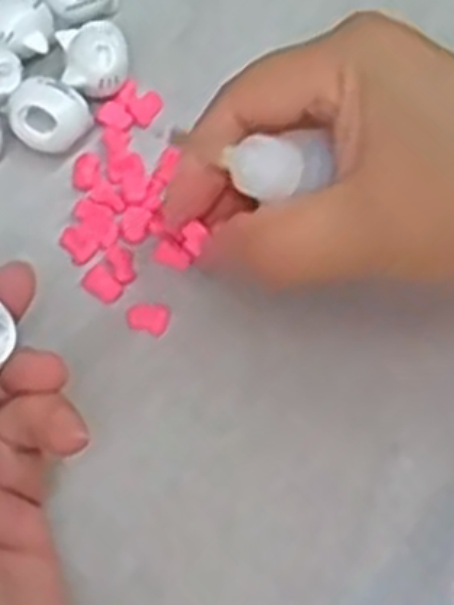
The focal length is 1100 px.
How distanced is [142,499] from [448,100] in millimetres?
134

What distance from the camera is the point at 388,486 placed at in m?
0.317

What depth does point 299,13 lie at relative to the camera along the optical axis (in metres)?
0.381

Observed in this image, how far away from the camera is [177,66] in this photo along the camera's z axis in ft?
1.210

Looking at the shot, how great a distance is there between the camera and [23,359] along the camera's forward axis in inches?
10.98

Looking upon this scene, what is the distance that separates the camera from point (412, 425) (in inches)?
12.73

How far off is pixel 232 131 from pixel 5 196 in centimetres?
7.9

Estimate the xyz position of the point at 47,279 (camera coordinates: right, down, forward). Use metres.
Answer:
(-0.054, -0.007, 0.325)

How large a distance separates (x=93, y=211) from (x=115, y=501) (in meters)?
0.089

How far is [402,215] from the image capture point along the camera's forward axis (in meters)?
0.280

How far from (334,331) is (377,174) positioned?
62 mm

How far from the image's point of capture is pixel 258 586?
30.1 cm

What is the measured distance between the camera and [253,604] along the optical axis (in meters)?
0.299

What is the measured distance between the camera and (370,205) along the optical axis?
282mm

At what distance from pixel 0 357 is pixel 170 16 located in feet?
0.508

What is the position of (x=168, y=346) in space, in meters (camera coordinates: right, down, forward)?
(-0.017, 0.013, 0.324)

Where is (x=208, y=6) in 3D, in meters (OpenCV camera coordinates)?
(-0.006, -0.103, 0.377)
